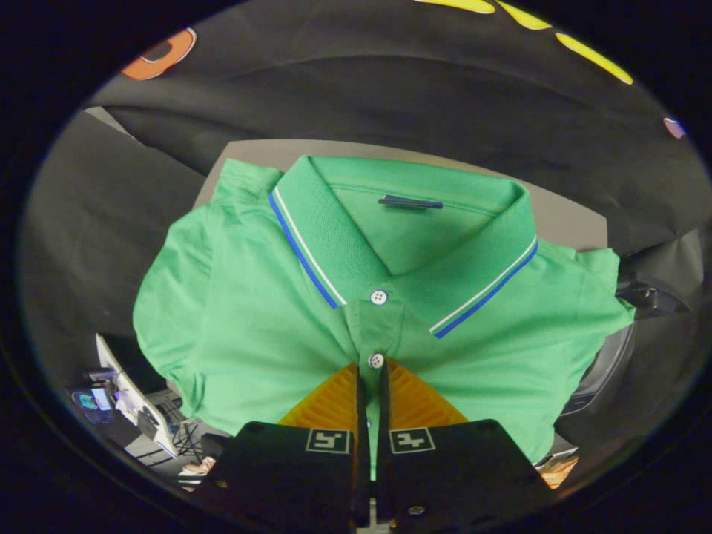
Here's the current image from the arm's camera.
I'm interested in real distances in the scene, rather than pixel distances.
- the spot at pixel (578, 236) to the spot at pixel (181, 208) straight line: 48.1 inches
- measured distance the spot at pixel (401, 101) to the spot at pixel (455, 125): 6.9 inches
- camera-to-spot at pixel (573, 230) distance: 13.0 inches
- farther object (the spot at pixel (578, 236) | the spot at pixel (533, 149)): the spot at pixel (533, 149)
- the spot at pixel (315, 411) distance to camera: 3.5 inches
- line length the spot at pixel (315, 411) to the spot at pixel (533, 149): 33.5 inches
